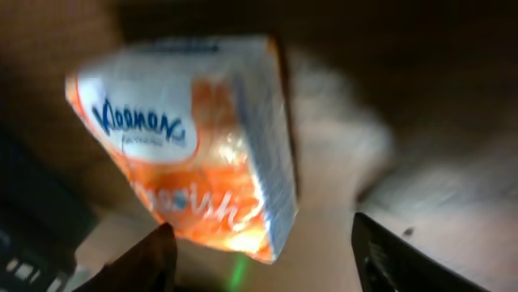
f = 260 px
> Which vertical way does the arm shift, in its camera's picture, to aim straight at the packet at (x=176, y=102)?
Up
> right shift needed to reach the packet? Reply YES or NO.
NO
> Find the distance between the packet and the camera. [centimeters]
5.8 cm
